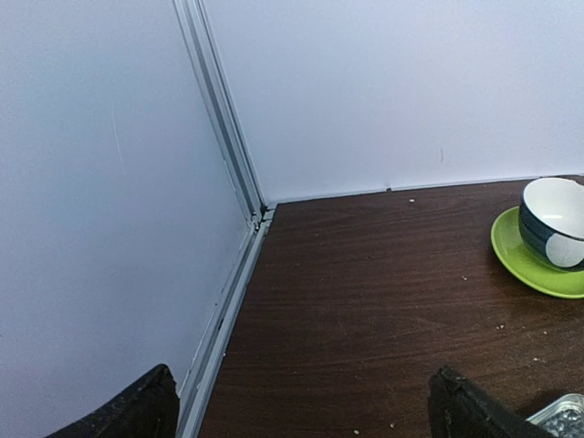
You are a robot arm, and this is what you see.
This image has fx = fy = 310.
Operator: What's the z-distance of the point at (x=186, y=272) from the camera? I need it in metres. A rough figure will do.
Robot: Close to 0.32 m.
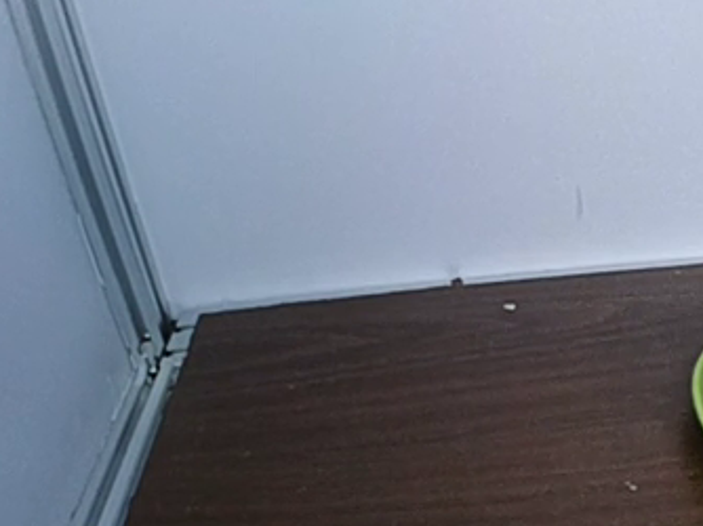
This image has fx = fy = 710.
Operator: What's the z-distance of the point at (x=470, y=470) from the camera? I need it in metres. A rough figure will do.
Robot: Close to 0.31 m.
